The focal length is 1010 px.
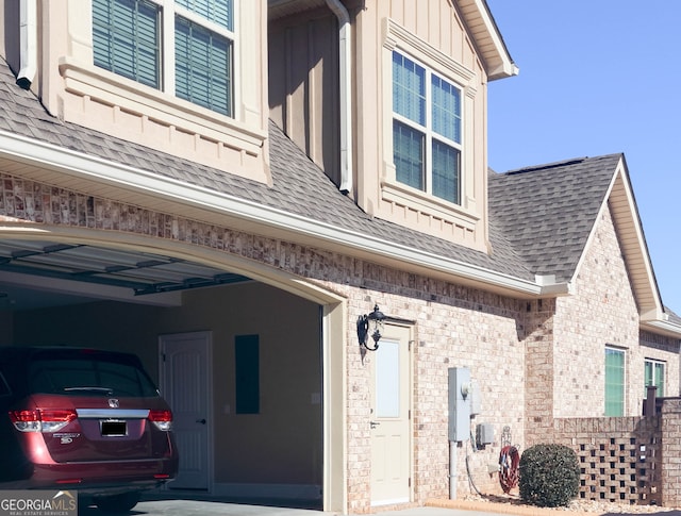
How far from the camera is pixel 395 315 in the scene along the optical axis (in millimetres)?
14008

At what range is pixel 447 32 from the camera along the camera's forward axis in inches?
625

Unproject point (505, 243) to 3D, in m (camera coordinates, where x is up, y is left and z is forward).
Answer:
(0.28, -3.06, 18.66)

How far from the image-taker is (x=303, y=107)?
1422 cm

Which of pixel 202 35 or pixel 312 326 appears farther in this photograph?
pixel 312 326

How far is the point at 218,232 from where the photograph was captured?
36.7ft

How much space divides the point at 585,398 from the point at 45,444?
11568mm

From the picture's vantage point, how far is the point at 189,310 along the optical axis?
53.2 feet

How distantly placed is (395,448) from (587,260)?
6863 millimetres

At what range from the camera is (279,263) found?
472 inches

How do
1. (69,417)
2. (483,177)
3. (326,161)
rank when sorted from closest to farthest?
(69,417)
(326,161)
(483,177)

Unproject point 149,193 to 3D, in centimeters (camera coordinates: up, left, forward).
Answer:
(61, 179, 948)

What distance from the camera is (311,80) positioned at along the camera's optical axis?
14172 millimetres

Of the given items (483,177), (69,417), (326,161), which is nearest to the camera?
(69,417)

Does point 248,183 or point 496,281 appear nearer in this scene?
point 248,183

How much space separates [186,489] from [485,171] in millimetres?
7069

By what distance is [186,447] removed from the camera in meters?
16.0

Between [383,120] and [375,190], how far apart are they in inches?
41.0

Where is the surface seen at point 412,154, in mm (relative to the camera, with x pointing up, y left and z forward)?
(1520, -1058, 14875)

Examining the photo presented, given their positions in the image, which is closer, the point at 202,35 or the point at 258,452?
the point at 202,35

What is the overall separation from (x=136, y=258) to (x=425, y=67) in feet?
17.6

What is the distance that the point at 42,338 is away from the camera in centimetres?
1820

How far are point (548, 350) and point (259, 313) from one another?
534 cm
